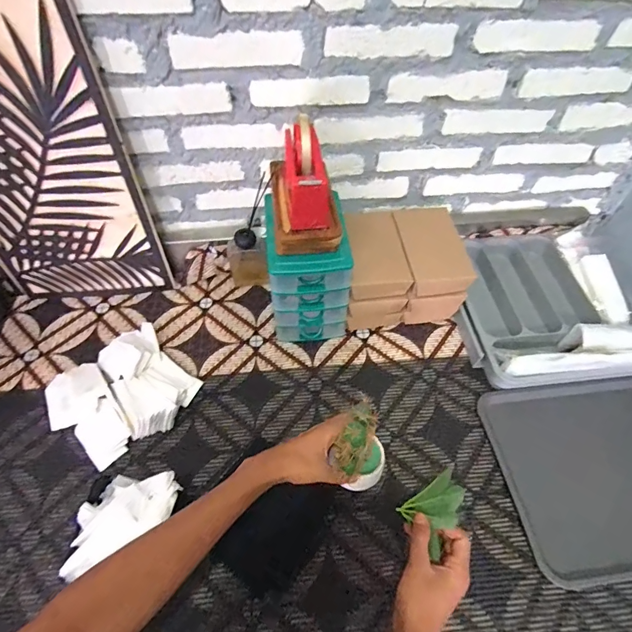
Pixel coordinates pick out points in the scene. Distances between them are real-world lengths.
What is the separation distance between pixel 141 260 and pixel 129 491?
0.458 meters

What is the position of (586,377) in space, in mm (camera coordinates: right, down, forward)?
(472, 107, 687)

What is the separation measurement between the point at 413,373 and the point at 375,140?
1.414 ft

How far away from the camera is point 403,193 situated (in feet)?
2.686

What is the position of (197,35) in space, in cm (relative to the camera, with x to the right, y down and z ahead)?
(-16.6, -39.2, 55.1)

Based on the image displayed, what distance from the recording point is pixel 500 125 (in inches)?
27.98

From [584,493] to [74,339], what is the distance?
97.5cm

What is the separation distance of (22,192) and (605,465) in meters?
1.082

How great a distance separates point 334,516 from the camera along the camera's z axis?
1.932 feet

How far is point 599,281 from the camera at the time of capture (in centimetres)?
78.8

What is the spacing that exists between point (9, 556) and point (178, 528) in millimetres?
344

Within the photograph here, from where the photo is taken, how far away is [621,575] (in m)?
0.548

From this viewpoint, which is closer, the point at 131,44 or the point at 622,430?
the point at 131,44

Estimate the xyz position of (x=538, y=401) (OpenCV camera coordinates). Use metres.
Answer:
(0.437, 0.169, 0.776)

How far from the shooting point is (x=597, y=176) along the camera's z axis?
830mm

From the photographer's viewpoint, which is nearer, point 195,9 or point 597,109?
point 195,9

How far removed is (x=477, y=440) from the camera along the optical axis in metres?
0.659

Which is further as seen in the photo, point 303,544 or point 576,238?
point 576,238

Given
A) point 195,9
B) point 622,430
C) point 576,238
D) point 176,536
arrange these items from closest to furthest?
point 176,536
point 195,9
point 622,430
point 576,238

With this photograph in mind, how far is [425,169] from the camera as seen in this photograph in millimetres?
776

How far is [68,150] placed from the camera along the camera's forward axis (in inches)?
24.78

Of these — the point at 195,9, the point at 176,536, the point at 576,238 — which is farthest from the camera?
the point at 576,238

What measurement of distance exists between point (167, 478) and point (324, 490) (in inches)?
9.07
